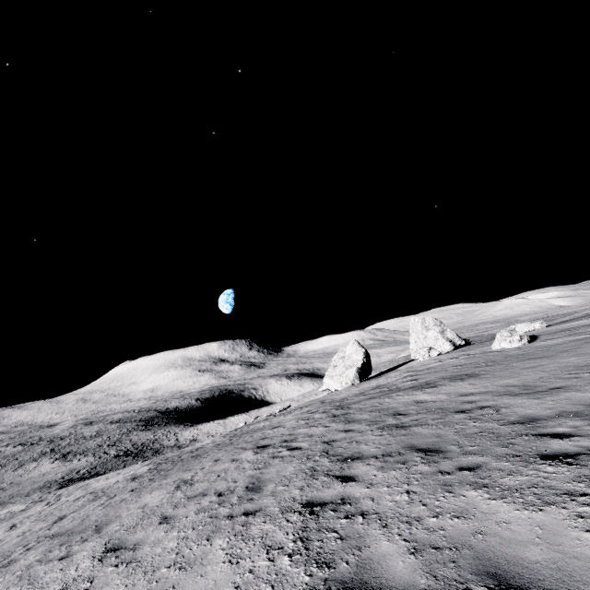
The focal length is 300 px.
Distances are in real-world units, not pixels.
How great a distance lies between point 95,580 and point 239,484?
334 centimetres

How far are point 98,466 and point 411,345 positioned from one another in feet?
188

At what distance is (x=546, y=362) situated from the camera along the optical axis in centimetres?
1234

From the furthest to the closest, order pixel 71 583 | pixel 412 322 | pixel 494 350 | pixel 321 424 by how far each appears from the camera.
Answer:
pixel 412 322
pixel 494 350
pixel 321 424
pixel 71 583

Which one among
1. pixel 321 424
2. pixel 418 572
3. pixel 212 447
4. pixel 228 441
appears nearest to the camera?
pixel 418 572

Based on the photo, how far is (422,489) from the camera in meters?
4.89

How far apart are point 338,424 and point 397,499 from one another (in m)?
6.79

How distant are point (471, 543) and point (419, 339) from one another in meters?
38.7

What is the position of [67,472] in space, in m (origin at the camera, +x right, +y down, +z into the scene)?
(-39.65, 30.96, 51.47)

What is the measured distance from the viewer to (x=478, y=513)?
3977 mm

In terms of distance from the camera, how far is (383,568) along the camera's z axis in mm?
3439

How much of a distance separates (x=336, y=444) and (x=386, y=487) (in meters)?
3.65

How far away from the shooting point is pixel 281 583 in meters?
3.60

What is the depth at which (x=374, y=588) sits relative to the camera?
10.4ft

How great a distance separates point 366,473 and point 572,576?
3679mm

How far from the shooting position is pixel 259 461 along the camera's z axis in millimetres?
9328

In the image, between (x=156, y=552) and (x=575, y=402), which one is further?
(x=575, y=402)

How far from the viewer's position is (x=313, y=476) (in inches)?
264

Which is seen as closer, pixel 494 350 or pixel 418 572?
pixel 418 572

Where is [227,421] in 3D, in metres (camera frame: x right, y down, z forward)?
(-15.91, 29.76, 69.25)

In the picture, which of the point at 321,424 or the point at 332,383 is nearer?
the point at 321,424

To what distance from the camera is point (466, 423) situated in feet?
25.0

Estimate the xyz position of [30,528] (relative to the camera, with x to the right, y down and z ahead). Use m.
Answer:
(-9.19, 8.13, 10.27)
